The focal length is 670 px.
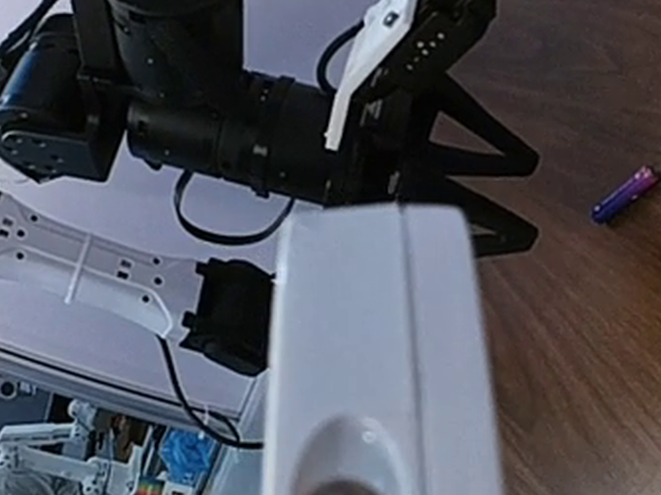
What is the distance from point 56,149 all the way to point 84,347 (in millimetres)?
553

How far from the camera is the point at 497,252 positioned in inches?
12.50

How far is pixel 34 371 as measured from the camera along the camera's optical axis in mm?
795

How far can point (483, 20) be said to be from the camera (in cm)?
24.5

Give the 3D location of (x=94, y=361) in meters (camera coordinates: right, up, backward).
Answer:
(-0.301, -0.147, -0.814)

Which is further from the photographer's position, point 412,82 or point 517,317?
point 517,317

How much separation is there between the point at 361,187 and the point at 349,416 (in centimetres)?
25.4

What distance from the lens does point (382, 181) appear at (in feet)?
1.03

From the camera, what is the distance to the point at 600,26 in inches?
15.27

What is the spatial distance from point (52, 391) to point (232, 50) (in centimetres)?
68.0

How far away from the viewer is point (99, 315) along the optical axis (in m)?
0.79

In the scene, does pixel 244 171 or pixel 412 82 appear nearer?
pixel 412 82

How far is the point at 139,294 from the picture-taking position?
53.1 cm

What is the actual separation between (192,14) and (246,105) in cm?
6.9

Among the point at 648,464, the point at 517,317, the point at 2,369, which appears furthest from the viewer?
the point at 2,369

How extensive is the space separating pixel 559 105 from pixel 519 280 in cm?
11.7

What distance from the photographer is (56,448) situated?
1347mm

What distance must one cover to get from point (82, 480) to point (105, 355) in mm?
705

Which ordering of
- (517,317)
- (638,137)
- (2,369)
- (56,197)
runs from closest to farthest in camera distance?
(638,137) < (517,317) < (56,197) < (2,369)

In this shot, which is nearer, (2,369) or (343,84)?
(343,84)

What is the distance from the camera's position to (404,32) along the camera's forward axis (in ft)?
0.82

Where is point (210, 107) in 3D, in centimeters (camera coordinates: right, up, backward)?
(-5.5, 6.3, -30.0)

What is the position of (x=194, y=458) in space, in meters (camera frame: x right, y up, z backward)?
(-0.205, -0.318, -0.969)
